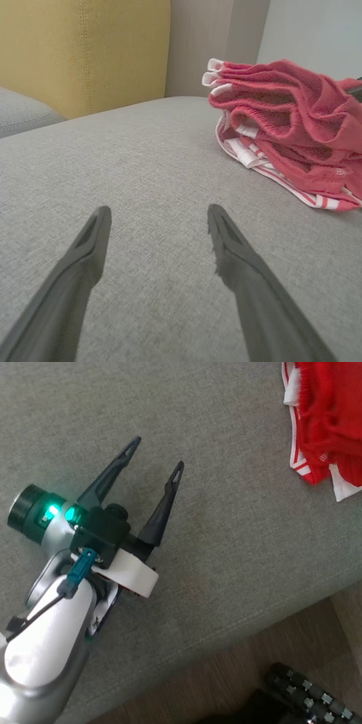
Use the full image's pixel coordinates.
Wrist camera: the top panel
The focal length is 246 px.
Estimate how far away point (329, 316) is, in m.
0.133
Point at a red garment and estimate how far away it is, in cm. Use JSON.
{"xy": [303, 126], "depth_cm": 20.4}
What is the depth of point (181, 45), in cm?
66.5
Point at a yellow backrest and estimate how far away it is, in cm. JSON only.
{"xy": [47, 45], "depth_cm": 54.0}
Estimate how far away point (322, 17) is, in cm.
63.0
